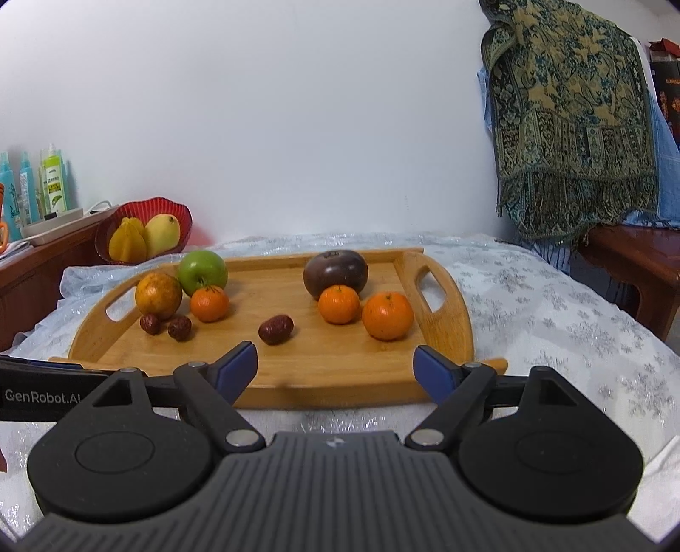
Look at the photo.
Which one is deeper in the image, point (205, 184) or point (301, 291)?
Point (205, 184) is the farther one.
Given point (433, 221) and point (508, 187), return the one closer to the camera.
Point (508, 187) is nearer the lens.
Can you tell how far point (112, 352) is from the camera (cm)?
I'd say 24.8 centimeters.
Need depth of point (216, 198) from the camera. Give it in cm.
The camera is 70.5 centimeters from point (216, 198).
I'd like the distance from the camera to point (365, 9). Give it in cm.
Point (365, 9) sits about 55.2 centimeters away.
